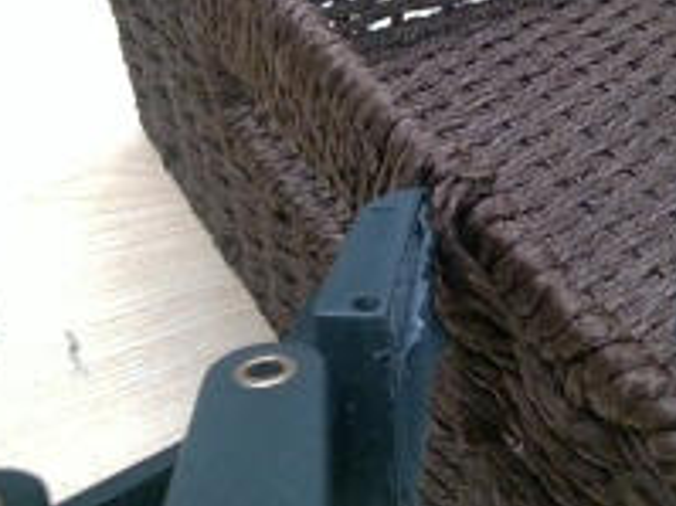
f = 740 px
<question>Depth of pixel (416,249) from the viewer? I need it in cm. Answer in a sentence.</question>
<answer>In camera coordinates, pixel (416,249) has a depth of 8.9 cm.</answer>
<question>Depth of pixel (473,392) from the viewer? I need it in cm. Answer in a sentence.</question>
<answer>In camera coordinates, pixel (473,392) has a depth of 11.3 cm.</answer>
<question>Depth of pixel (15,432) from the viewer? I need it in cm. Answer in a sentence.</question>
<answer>In camera coordinates, pixel (15,432) has a depth of 21.4 cm.</answer>
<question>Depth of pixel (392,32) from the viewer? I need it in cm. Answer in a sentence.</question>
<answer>In camera coordinates, pixel (392,32) has a depth of 29.4 cm.</answer>
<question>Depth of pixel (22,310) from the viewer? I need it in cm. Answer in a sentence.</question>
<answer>In camera coordinates, pixel (22,310) has a depth of 23.6 cm.</answer>
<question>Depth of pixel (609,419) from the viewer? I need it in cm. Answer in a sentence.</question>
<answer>In camera coordinates, pixel (609,419) has a depth of 8.0 cm.</answer>
